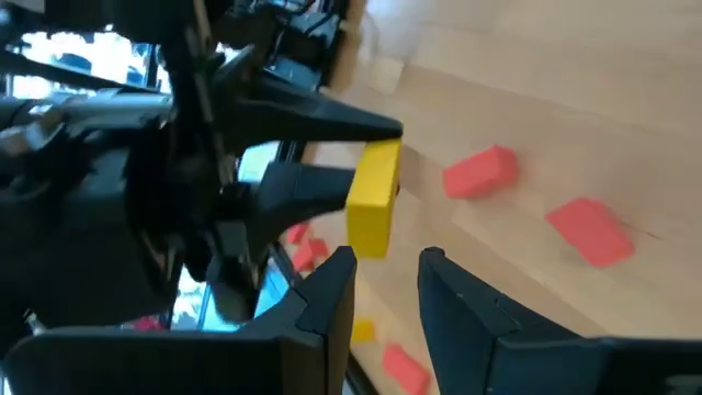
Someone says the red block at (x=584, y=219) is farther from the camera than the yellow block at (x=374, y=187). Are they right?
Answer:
yes
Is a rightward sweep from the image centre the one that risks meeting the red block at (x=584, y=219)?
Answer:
yes
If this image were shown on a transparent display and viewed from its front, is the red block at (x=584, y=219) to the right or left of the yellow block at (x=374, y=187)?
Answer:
right
